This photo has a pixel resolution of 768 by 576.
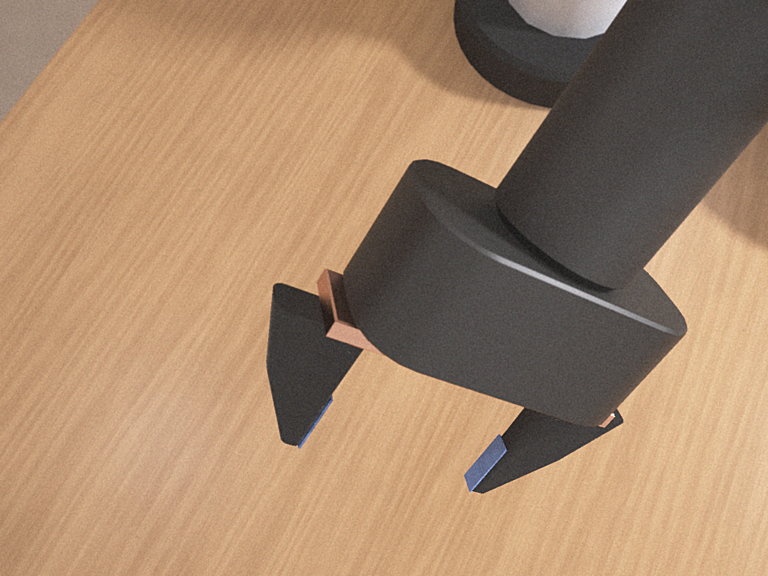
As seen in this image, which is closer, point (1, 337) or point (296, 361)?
point (296, 361)

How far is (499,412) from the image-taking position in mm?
402

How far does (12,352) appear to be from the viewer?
1.366ft

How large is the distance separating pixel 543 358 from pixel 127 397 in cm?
28.5

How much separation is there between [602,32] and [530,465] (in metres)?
0.306

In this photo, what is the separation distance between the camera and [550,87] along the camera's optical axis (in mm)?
450

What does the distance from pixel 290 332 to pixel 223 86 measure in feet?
1.082

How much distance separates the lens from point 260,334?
41.9cm

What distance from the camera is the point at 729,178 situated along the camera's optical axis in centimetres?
45.3

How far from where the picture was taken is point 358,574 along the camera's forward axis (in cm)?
37.3

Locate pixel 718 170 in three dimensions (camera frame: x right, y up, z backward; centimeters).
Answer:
(7.7, 2.7, -17.1)

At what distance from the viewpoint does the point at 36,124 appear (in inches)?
18.56

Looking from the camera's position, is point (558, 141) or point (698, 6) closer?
point (698, 6)

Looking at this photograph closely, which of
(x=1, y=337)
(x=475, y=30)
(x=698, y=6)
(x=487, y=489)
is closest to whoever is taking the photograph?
(x=698, y=6)

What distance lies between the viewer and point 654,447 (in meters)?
0.395

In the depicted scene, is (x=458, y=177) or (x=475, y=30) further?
(x=475, y=30)

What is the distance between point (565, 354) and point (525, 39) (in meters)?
0.310

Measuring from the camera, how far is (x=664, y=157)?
0.541 feet

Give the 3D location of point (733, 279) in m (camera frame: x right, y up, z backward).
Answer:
(0.202, 0.005, -0.429)

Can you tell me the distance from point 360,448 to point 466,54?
0.260 metres

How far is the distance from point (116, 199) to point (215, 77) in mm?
104

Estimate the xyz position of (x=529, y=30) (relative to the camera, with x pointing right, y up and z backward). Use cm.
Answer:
(8.8, 15.7, -45.2)

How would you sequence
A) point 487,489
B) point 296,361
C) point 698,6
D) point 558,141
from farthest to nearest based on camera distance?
1. point 487,489
2. point 296,361
3. point 558,141
4. point 698,6
